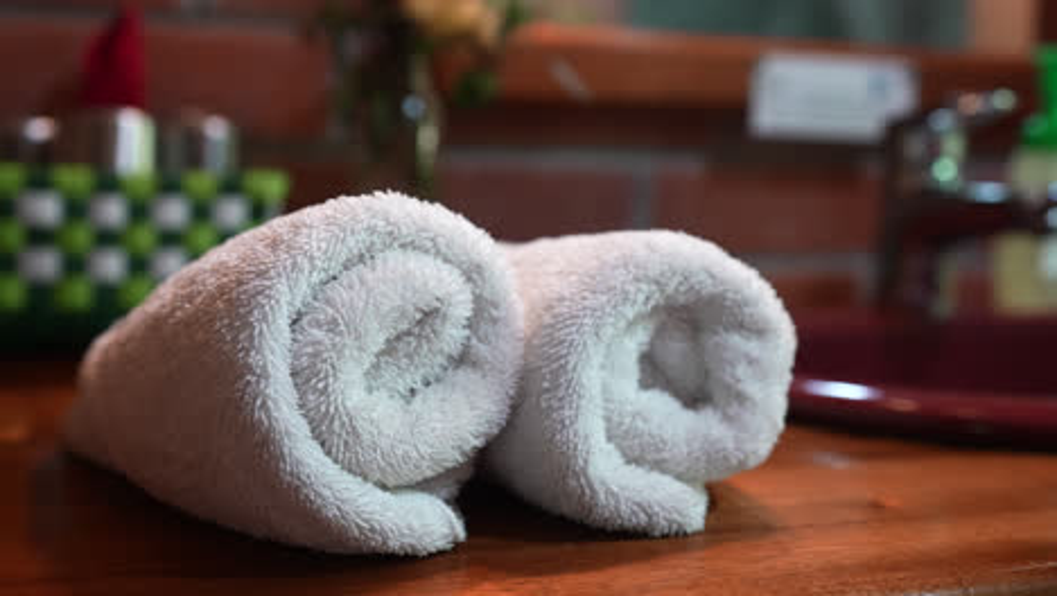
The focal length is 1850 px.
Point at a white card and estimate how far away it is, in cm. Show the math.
Position in the image: (830, 95)
Edges: (750, 100), (918, 93)
Apparent size = sqrt((918 - 750)^2 + (100 - 93)^2) = 168 px
Actual size: about 11.2 cm
Distance from the camera = focal length * actual size / apparent size = 1850 * 11.2 / 168 = 123.3 cm
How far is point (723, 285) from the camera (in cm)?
69.3
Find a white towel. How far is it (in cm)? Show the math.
Position in the image: (315, 375)
Edges: (71, 443), (518, 321)
Apparent size = sqrt((518 - 71)^2 + (443 - 321)^2) = 463 px
Actual size: about 16.7 cm
Distance from the camera = focal length * actual size / apparent size = 1850 * 16.7 / 463 = 66.7 cm
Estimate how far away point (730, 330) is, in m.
0.699
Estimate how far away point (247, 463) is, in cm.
65.5
